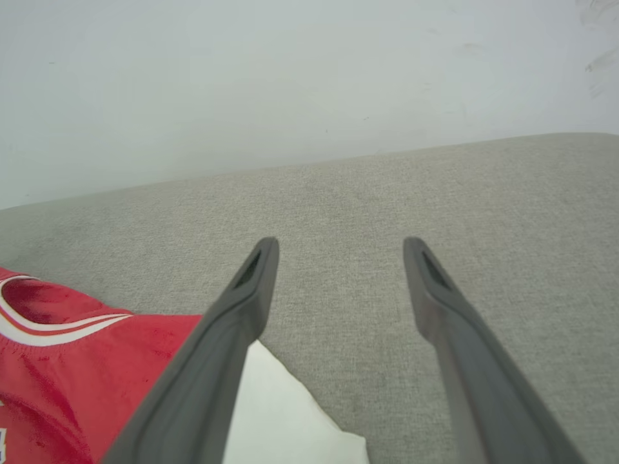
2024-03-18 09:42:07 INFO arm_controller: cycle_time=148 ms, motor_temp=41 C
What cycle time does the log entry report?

148 ms

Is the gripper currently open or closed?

The gripper is open.

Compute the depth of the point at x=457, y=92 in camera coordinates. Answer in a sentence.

The point at x=457, y=92 sits about 47.7 cm away.

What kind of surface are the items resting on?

The items are resting on a grey, woven fabric surface.

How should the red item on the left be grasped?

Pinch a fold of the fabric gently.

